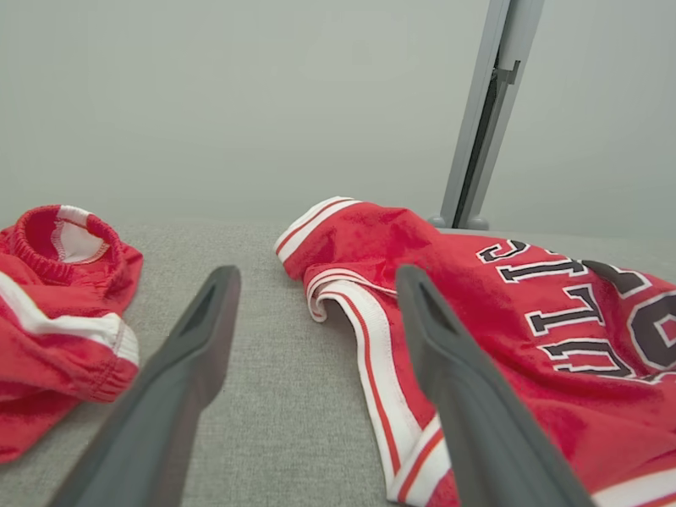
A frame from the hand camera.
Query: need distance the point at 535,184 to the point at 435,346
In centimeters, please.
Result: 74.4
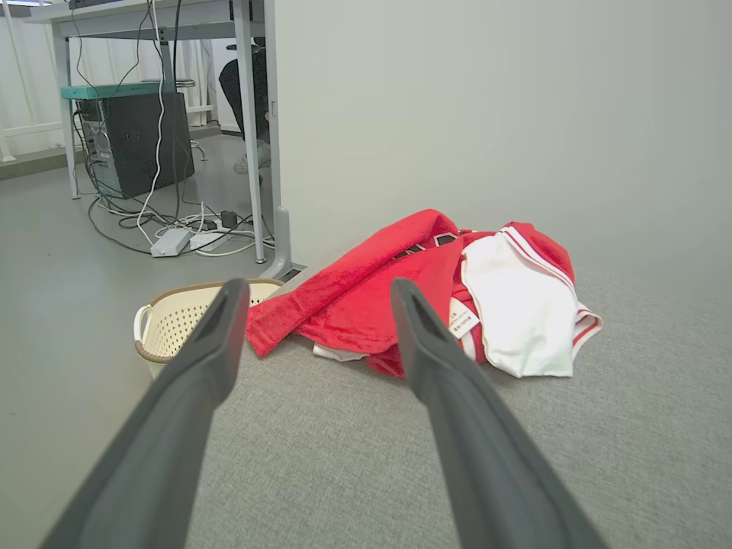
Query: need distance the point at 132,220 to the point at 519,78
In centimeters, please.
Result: 152.5
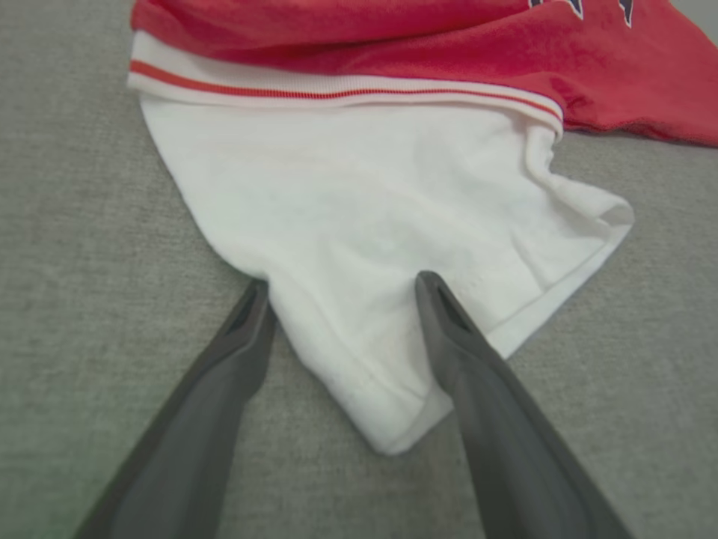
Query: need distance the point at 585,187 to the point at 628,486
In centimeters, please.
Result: 9.0
